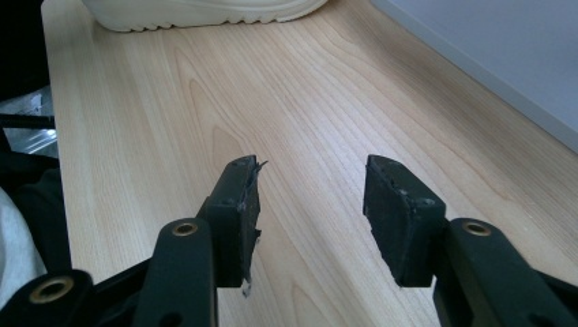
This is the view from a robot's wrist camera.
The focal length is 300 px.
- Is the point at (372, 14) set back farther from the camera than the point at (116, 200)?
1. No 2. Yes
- 2. Yes
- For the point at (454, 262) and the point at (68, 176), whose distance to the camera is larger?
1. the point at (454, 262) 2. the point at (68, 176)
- 2. the point at (68, 176)
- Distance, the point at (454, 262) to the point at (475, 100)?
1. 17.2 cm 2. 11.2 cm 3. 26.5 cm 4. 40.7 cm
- 1. 17.2 cm
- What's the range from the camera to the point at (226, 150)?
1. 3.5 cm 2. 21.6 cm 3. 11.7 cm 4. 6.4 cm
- 2. 21.6 cm
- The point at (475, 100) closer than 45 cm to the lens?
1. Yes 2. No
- 1. Yes
